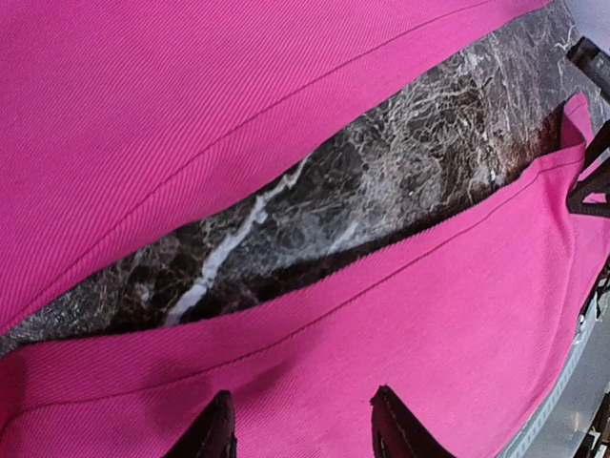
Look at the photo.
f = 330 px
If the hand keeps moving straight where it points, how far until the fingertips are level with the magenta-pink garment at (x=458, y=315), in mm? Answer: About 65 mm
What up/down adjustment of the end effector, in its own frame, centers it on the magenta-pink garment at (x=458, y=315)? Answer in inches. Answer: 0.8 in down
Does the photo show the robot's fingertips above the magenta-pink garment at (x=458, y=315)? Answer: No
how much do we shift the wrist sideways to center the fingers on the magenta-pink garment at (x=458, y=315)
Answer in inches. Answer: 3.4 in to the right
